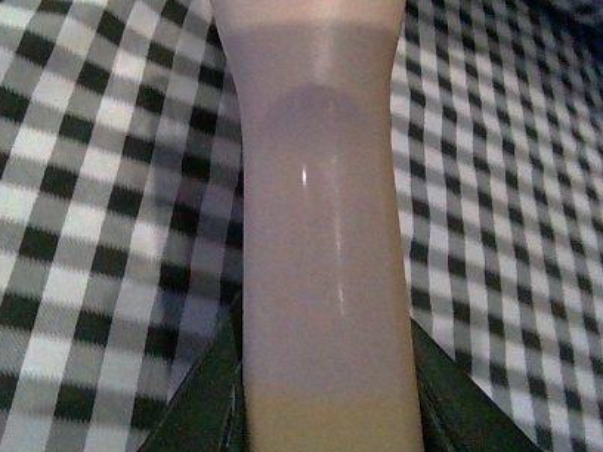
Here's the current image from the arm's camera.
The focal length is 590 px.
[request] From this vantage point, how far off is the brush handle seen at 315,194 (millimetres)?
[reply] Close to 83 millimetres.
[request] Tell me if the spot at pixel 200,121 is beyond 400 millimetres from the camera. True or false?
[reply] false
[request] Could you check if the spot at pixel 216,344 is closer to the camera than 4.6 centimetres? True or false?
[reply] false
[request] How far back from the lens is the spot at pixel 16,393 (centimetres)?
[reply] About 14.7 centimetres.
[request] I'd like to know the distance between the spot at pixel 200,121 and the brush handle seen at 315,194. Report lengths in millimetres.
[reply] That's roughly 134 millimetres.
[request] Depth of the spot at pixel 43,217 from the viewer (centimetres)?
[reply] About 16.3 centimetres from the camera.
